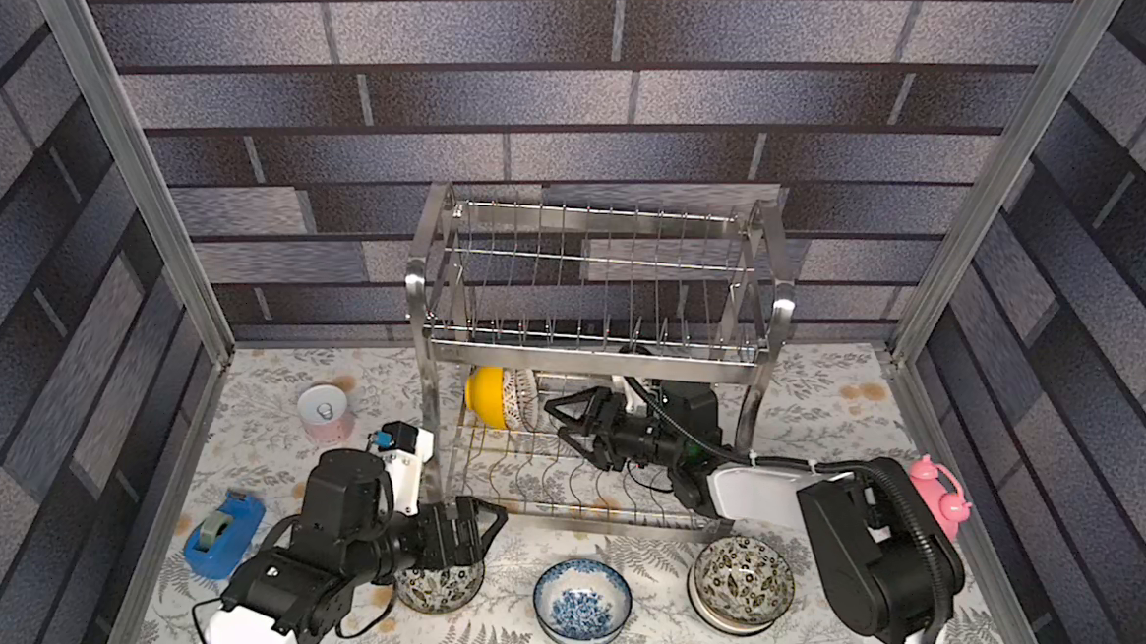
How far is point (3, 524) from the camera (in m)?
0.75
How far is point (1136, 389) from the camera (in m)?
0.79
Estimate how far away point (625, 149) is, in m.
1.01
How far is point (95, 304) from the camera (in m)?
0.93
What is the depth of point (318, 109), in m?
0.95
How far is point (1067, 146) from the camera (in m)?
0.90
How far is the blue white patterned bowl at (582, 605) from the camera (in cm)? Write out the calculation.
Real size ≈ 12.0 cm
Edge pixels: (533, 605), (631, 605)
Apparent size = 631 - 533 = 98 px
Focal length ≈ 710 px
Depth = focal length × real size / apparent size = 710 × 12.0 / 98 = 86.9 cm
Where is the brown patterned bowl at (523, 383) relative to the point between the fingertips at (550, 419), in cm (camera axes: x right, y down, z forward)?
-3.7, -5.3, 15.2
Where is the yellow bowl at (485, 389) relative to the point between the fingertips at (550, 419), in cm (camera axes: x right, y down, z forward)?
-9.1, -4.2, 6.7
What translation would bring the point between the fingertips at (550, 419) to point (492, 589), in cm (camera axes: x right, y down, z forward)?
-7.8, 22.7, -0.7
